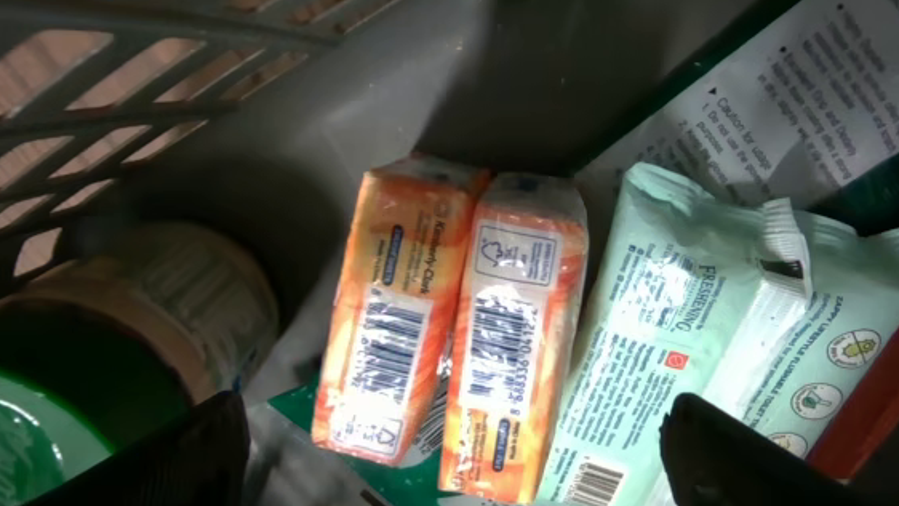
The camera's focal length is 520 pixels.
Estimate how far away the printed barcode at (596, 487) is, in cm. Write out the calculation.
True span ≈ 1.5 cm
Endpoints: (573, 480), (615, 494)
Span in the image = sqrt((615 - 573)^2 + (494 - 480)^2) = 44 px
Depth = focal length * true span / span in the image = 520 * 1.5 / 44 = 17.7 cm
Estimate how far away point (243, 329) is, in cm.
16.0
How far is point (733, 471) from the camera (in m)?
0.070
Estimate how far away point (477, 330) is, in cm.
11.3
